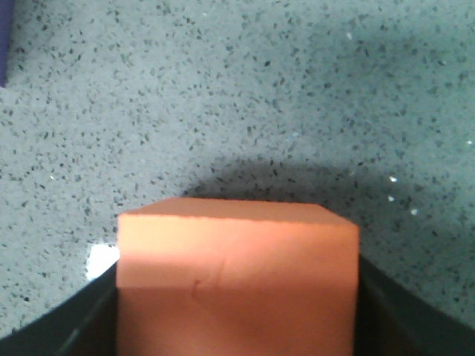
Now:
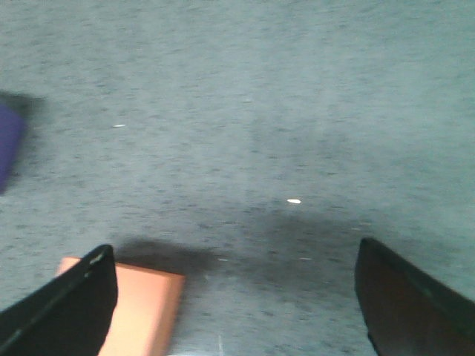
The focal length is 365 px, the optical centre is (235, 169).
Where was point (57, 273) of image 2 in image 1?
[117, 205]
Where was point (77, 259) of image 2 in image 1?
[156, 186]
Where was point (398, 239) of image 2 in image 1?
out of view
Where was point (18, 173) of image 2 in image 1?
[23, 48]
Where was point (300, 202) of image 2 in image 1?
out of view
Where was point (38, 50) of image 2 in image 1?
out of view
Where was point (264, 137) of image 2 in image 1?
out of view
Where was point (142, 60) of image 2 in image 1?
out of view
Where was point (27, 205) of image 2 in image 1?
[49, 100]
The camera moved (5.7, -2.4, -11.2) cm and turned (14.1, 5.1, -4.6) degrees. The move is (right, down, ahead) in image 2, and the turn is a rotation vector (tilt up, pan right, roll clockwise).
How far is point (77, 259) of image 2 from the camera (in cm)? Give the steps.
Match in image 1: (156, 186)
Lens distortion: small
With the camera's turn undone = (156, 186) rotated by (-14.1, -5.1, 4.6) degrees = (112, 272)
Disparity in x = 112 - 77 = 35 px
Pixels from centre = 112 - 235 = -123 px
Depth = (focal length * move right - pixels from centre * move ahead) / disparity = (365 * 5.7 - (-123) * (-11.2)) / 35 = (2080.5 - 1377.6) / 35 = 702.9 / 35 = 20.1 cm
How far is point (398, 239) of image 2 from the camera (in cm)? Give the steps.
Match in image 1: out of view, so can't triangulate
Estimated depth ≈ 26.5 cm
